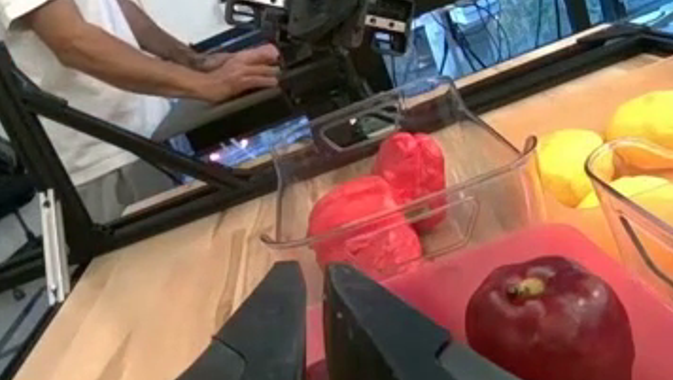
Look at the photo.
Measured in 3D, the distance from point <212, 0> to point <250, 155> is 2.416 meters.
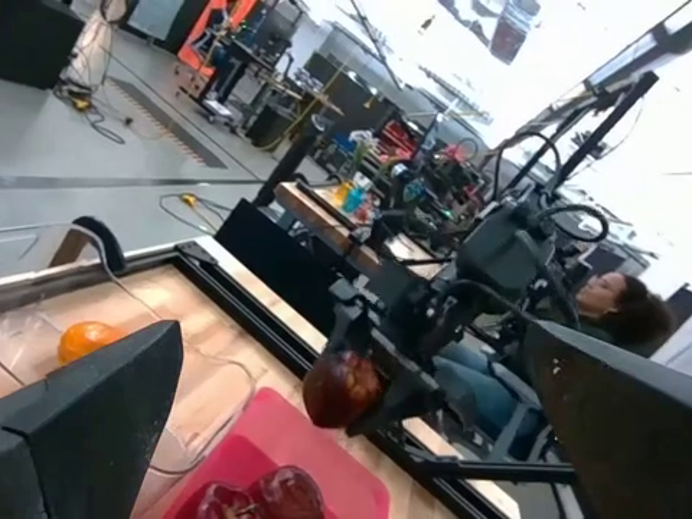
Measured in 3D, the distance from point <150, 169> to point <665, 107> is 4.309 meters.
